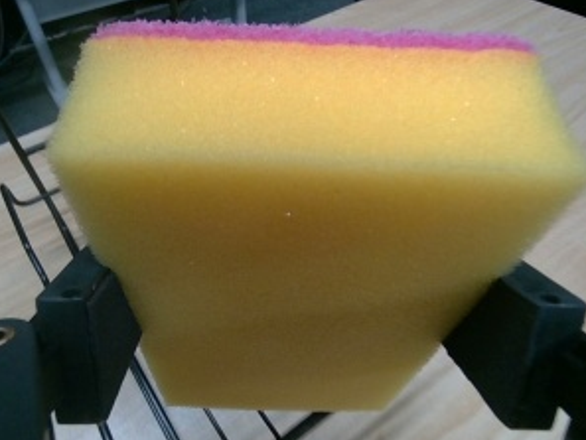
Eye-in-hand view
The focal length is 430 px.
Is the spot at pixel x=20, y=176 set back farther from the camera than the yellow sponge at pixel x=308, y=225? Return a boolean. True
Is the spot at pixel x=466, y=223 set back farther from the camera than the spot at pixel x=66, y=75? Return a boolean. False
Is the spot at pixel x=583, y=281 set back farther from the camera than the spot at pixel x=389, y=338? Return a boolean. True
